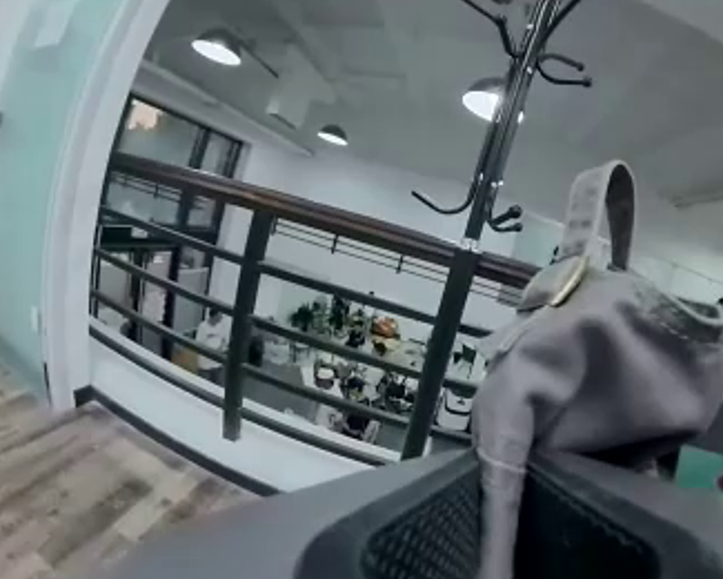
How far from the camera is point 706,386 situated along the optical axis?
67mm

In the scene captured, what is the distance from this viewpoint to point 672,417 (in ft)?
0.235

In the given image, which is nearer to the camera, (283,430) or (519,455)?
(519,455)

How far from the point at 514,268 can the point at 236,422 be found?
3.615ft

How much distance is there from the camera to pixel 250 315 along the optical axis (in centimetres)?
117.1

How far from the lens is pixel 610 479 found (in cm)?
6.5

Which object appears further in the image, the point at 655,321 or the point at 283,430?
the point at 283,430

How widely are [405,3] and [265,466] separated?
394.8cm

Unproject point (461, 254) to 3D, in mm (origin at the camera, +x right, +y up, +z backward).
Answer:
(182, 65, -607)

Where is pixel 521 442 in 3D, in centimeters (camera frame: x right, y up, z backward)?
(4.4, -4.6, -8.6)

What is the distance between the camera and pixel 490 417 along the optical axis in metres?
0.092

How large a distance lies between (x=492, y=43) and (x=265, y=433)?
3.918 m

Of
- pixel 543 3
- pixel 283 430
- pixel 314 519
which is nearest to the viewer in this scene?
pixel 314 519

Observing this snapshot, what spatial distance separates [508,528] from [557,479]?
0.026m

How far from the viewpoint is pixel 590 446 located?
0.274 ft

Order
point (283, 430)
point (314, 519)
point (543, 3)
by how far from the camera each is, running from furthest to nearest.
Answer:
point (283, 430)
point (543, 3)
point (314, 519)

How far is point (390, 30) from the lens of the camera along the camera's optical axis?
3461mm

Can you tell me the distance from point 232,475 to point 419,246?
40.05 inches

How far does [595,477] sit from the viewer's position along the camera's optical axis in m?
0.068

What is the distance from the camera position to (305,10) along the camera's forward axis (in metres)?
3.467

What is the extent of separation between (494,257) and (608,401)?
86.3 centimetres

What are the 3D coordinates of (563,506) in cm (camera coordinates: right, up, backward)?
(5.0, -6.1, -7.0)

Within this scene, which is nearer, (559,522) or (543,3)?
(559,522)
